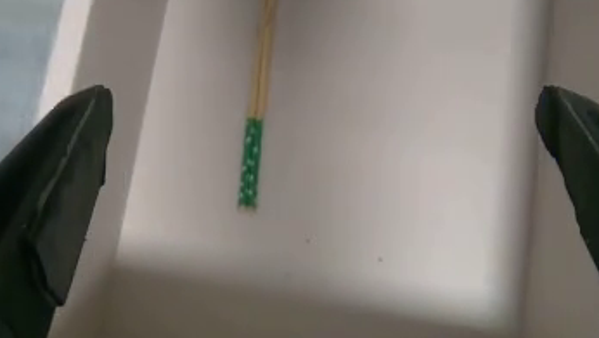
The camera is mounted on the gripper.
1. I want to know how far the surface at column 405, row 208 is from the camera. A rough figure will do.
Approx. 455 millimetres
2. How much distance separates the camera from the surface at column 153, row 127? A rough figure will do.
Approx. 464 millimetres
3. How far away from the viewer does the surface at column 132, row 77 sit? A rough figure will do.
Approx. 427 millimetres
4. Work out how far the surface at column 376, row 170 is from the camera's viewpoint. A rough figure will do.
Approx. 458 millimetres
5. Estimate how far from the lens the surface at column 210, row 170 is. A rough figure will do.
Approx. 463 millimetres
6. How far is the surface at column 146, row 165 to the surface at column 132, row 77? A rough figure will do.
Approx. 76 millimetres
